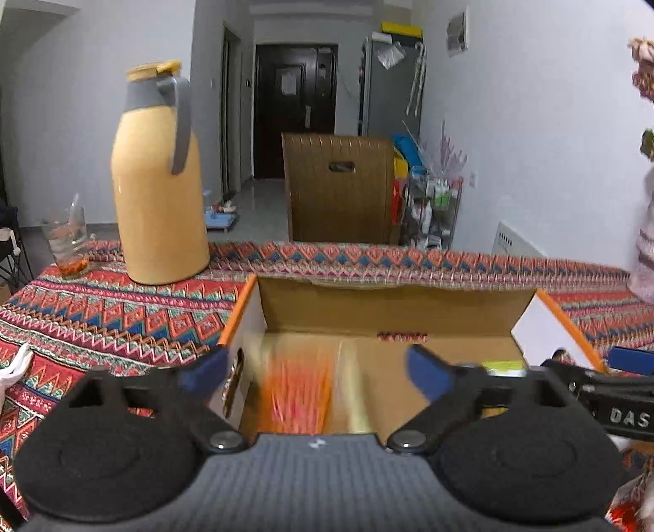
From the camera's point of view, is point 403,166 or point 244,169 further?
point 244,169

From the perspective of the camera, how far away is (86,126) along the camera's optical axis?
2.037 metres

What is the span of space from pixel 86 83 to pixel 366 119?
2.671 m

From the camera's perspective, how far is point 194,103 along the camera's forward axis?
2174 millimetres

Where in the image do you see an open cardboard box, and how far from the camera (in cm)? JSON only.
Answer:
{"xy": [391, 304], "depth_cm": 31.5}

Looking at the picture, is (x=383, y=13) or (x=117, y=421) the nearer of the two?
(x=117, y=421)

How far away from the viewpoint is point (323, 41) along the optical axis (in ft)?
11.720

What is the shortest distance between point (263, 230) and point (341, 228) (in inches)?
68.73

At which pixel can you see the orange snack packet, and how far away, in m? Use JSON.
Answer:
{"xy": [297, 392], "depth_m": 0.234}

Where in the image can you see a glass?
[68,239]

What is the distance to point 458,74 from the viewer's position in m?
1.707

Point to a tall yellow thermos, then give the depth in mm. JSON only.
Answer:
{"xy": [158, 176], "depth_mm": 342}

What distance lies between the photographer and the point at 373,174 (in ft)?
3.360

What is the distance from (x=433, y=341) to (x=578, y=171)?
100.0cm

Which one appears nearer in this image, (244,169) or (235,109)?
(235,109)

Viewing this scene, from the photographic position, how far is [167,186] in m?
0.354

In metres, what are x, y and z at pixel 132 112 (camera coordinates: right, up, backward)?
(-0.254, 0.204, -0.317)

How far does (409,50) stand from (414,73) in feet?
0.755

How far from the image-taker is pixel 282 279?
30.4 centimetres

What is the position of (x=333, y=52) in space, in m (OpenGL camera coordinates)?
(0.118, 3.033, -3.717)

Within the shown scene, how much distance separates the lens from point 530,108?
1.032 m
